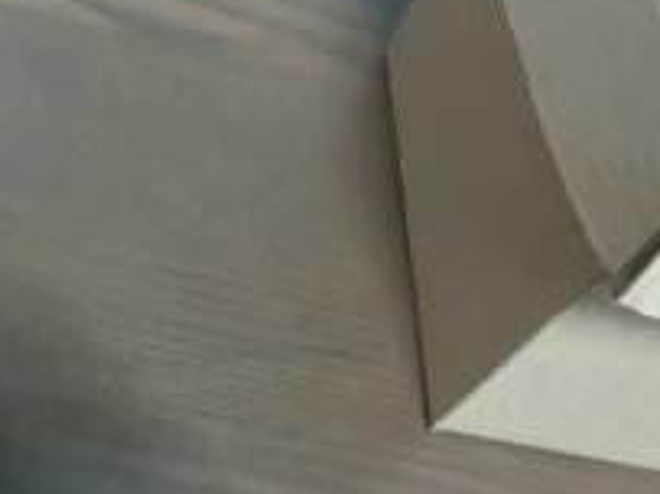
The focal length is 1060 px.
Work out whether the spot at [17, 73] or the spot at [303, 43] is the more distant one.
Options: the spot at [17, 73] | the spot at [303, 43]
the spot at [303, 43]
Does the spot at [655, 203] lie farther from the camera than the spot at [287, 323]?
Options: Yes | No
No
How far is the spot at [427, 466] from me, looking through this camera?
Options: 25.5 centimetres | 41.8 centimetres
25.5 centimetres
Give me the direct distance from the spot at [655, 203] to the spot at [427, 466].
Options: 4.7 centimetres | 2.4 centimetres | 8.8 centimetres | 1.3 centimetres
8.8 centimetres
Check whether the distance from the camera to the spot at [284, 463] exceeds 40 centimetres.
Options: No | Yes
No
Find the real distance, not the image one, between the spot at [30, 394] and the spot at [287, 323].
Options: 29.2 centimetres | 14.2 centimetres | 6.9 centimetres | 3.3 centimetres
6.9 centimetres
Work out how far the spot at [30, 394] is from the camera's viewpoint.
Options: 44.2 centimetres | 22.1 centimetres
22.1 centimetres
